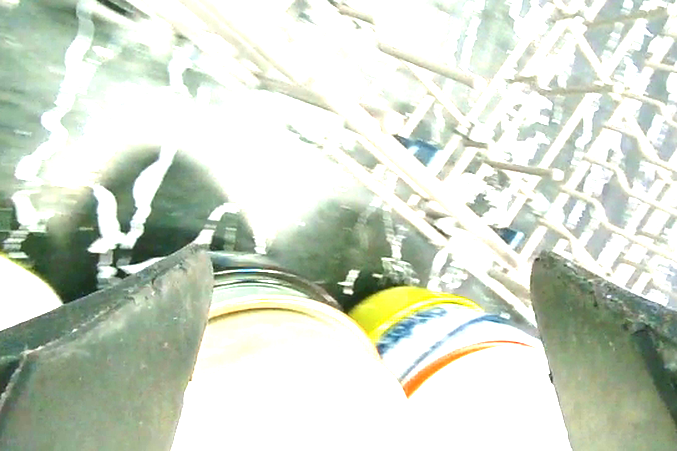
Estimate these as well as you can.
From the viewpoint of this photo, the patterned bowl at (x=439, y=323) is 276 millimeters away.
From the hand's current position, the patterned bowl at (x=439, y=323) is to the right.
